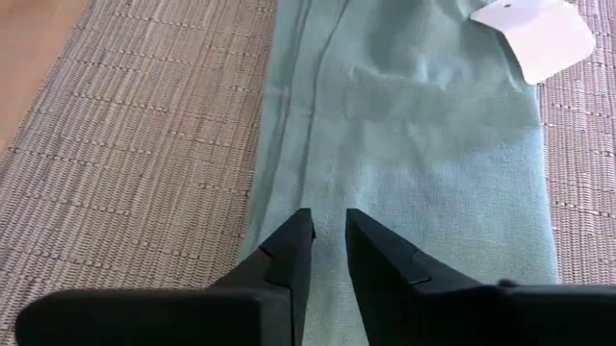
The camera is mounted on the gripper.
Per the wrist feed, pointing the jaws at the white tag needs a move up.
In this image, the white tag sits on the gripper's right.
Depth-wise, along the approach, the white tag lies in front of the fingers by 0.07 m.
